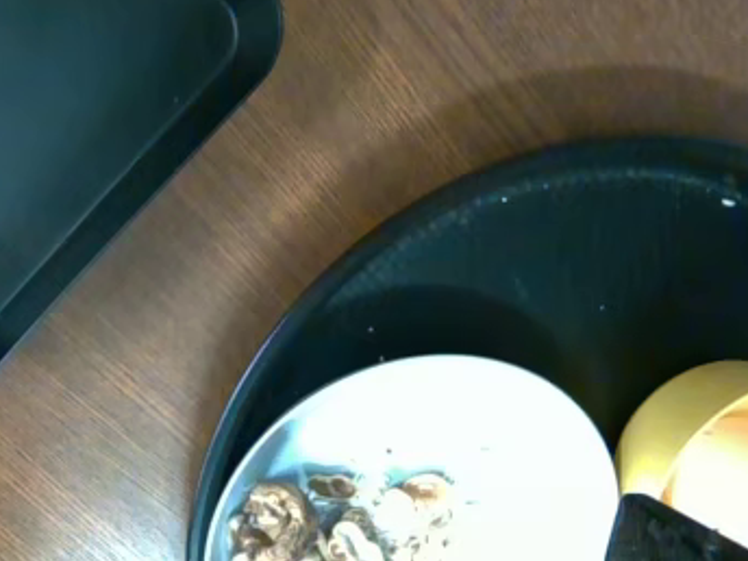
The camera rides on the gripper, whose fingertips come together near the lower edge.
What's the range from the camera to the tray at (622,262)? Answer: 0.304 m
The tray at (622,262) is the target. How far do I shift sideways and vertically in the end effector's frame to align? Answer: right by 0.151 m, down by 0.051 m
